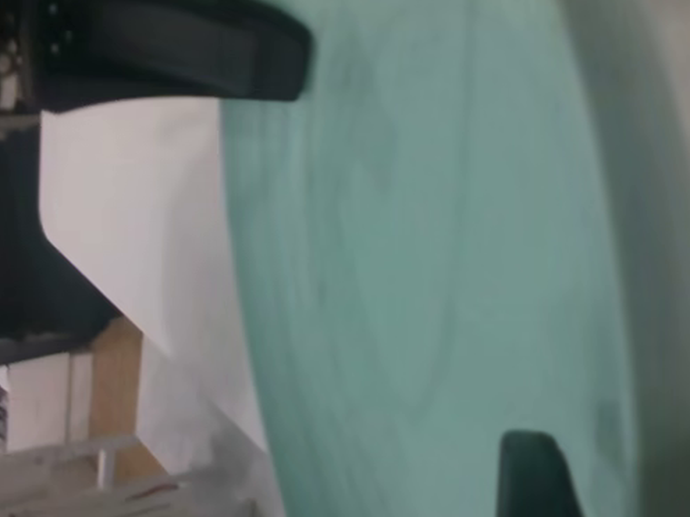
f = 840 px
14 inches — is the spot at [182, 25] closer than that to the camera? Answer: yes
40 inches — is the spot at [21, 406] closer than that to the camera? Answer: no
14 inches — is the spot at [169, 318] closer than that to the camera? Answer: no
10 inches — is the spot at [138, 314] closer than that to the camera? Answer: no
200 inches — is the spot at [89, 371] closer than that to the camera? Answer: yes
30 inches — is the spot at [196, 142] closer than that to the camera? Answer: yes
